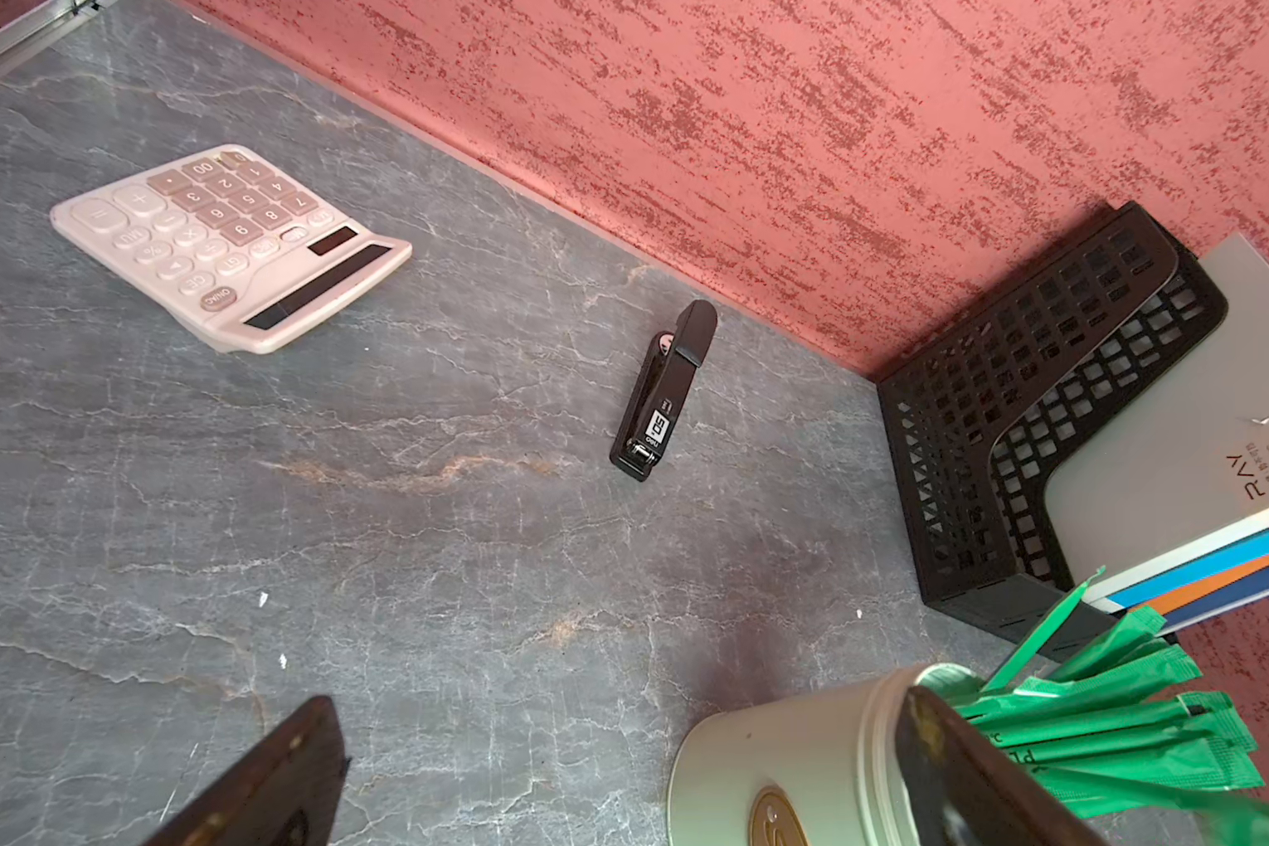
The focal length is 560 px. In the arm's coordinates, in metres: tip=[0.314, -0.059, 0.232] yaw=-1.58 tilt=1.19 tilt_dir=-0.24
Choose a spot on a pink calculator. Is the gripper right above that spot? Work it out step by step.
Pink calculator: at (228, 246)
Where the gripper would land: (369, 806)
Error right in the image ≈ -0.145 m
Error up in the image ≈ 0.242 m
Image right, in the arm's axes = (cos(yaw), sin(yaw)) = (cos(-1.58), sin(-1.58)) = (-0.009, -1.000)
Image up, in the arm's axes = (-sin(yaw), cos(yaw)) = (1.000, -0.009)
Move = error right × image right + error up × image up = -0.145 × (-0.009, -1.000) + 0.242 × (1.000, -0.009) = (0.243, 0.143) m
New position = tip + move = (0.314, -0.059) + (0.243, 0.143) = (0.557, 0.084) m
Length of the move = √(0.243² + 0.143²) = 0.282 m
Lined up (within 0.02 m)? 0.282 ≥ 0.02, so no
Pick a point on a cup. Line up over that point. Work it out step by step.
Cup: at (775, 798)
Where the gripper would land: (369, 806)
Error right in the image ≈ 0.153 m
Error up in the image ≈ 0.002 m
Image right, in the arm's axes = (cos(yaw), sin(yaw)) = (cos(-1.58), sin(-1.58)) = (-0.009, -1.000)
Image up, in the arm's axes = (-sin(yaw), cos(yaw)) = (1.000, -0.009)
Move = error right × image right + error up × image up = 0.153 × (-0.009, -1.000) + 0.002 × (1.000, -0.009) = (0.001, -0.153) m
New position = tip + move = (0.314, -0.059) + (0.001, -0.153) = (0.315, -0.212) m
Length of the move = √(0.001² + (-0.153)²) = 0.153 m
Already lined up (within 0.02 m)? 0.153 ≥ 0.02, so no
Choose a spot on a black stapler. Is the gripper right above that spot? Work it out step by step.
Black stapler: at (663, 391)
Where the gripper would land: (369, 806)
Error right in the image ≈ 0.137 m
Error up in the image ≈ 0.240 m
Image right, in the arm's axes = (cos(yaw), sin(yaw)) = (cos(-1.58), sin(-1.58)) = (-0.009, -1.000)
Image up, in the arm's axes = (-sin(yaw), cos(yaw)) = (1.000, -0.009)
Move = error right × image right + error up × image up = 0.137 × (-0.009, -1.000) + 0.240 × (1.000, -0.009) = (0.239, -0.139) m
New position = tip + move = (0.314, -0.059) + (0.239, -0.139) = (0.553, -0.198) m
Length of the move = √(0.239² + (-0.139)²) = 0.276 m
Lined up (within 0.02 m)? 0.276 ≥ 0.02, so no
